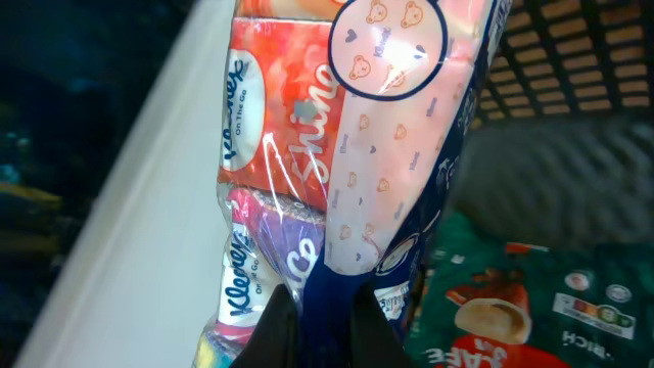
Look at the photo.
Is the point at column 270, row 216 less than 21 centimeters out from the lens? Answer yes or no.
Yes.

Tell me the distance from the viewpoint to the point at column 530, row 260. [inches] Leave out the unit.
11.8

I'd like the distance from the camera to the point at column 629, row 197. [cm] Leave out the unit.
31.5

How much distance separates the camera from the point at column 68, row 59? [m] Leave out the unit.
0.307

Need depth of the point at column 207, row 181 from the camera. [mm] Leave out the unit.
381

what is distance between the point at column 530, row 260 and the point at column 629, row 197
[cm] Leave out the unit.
12.0

